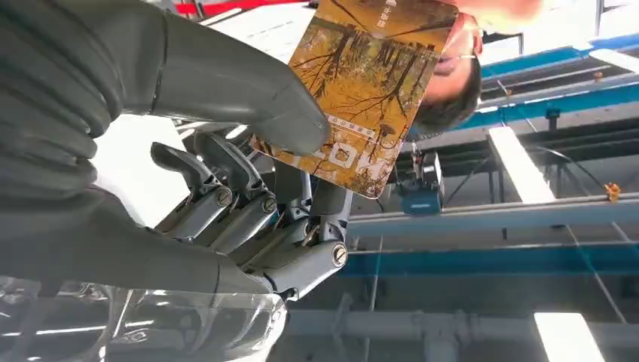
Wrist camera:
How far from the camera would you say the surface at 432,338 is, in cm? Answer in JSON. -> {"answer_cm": 194.6}
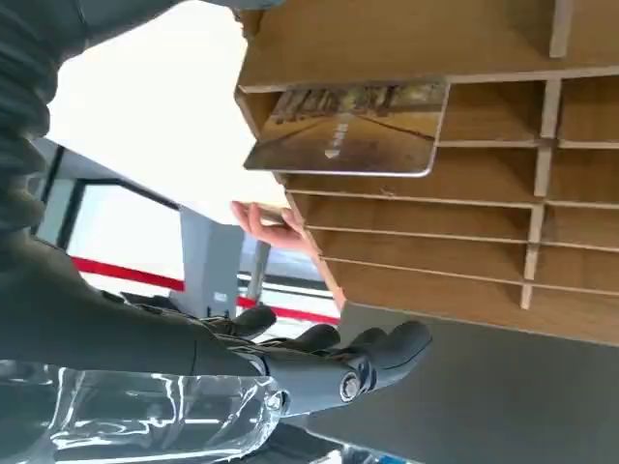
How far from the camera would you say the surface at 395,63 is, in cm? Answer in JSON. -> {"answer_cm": 12.5}
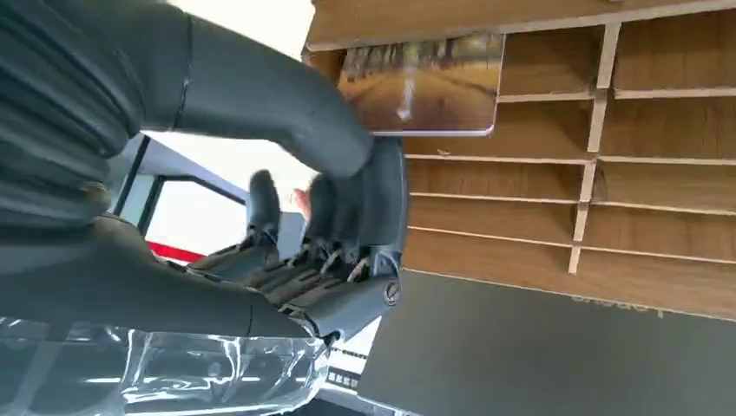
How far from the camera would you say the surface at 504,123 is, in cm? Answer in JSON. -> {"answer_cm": 15.3}
